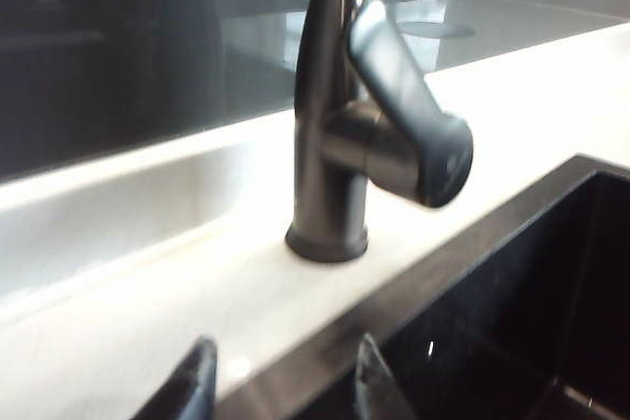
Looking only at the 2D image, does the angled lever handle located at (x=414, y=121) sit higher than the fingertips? Yes.
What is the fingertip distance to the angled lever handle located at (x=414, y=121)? Roughly 4.4 inches.
